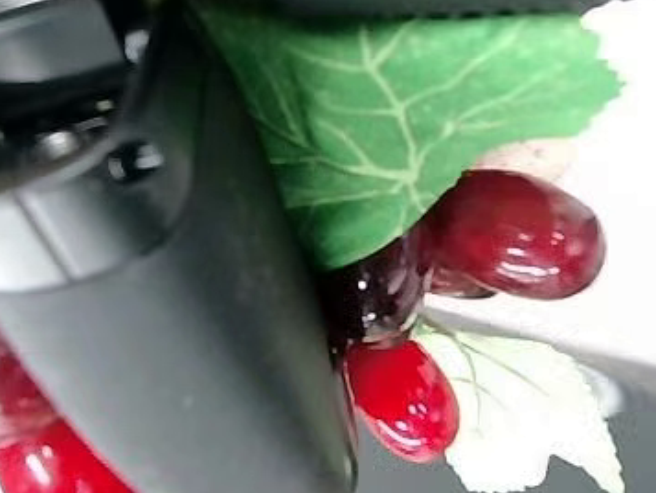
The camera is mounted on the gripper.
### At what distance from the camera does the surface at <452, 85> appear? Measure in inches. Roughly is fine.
About 3 inches from the camera.

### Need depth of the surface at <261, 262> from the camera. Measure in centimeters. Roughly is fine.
Maybe 7 centimeters.

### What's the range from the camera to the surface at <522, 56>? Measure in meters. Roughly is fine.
It's about 0.07 meters away.

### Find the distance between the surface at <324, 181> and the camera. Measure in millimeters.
Depth: 76 millimeters.

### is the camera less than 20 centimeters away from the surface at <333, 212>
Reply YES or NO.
YES

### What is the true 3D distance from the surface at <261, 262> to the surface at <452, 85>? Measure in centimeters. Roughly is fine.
approx 3 centimeters

